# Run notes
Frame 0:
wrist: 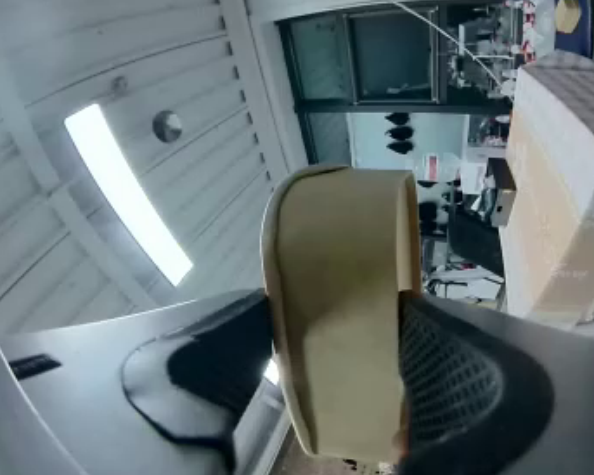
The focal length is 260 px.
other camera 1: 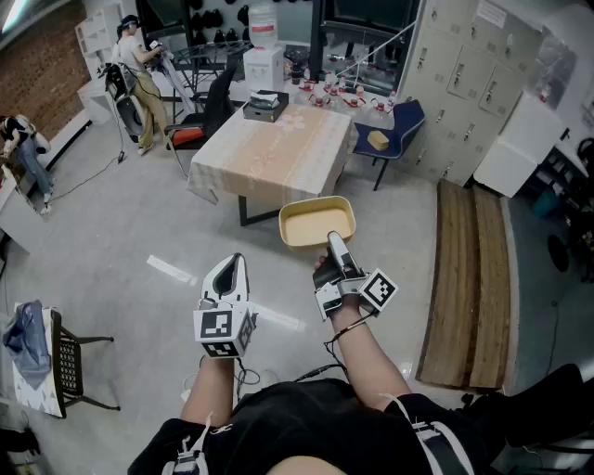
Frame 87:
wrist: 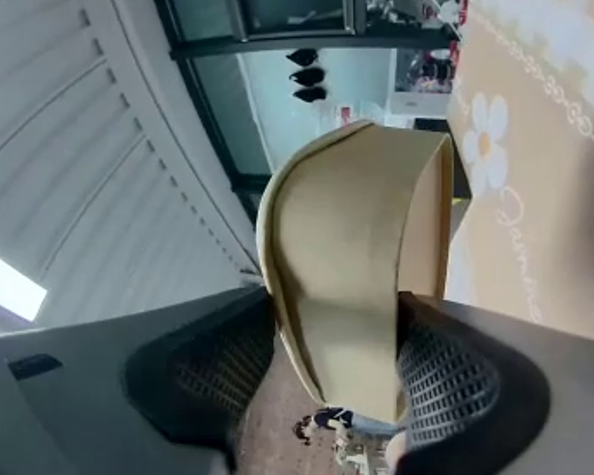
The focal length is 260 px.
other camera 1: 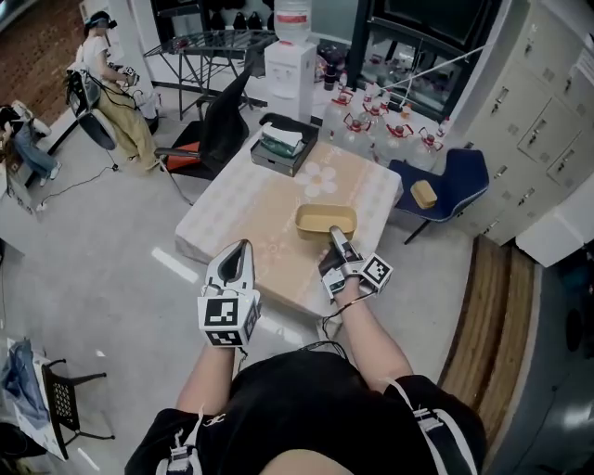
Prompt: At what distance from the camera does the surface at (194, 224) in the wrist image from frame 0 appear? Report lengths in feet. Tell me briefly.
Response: I'd estimate 9.3 feet.

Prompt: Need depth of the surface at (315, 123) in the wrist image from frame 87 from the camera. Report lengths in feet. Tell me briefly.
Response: Depth: 6.0 feet.

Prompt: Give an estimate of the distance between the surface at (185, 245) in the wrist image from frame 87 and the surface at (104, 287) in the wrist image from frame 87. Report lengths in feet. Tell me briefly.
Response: The distance is about 4.6 feet.

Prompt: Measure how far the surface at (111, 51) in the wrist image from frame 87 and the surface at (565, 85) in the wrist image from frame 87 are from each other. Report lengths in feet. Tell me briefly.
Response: Roughly 10.1 feet.

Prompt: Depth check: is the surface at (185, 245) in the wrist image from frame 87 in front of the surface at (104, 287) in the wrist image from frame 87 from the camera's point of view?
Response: no

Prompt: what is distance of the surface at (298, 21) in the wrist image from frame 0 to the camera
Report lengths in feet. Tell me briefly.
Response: Roughly 8.3 feet.

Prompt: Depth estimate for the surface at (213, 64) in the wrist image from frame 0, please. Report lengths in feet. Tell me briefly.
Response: Close to 8.0 feet.

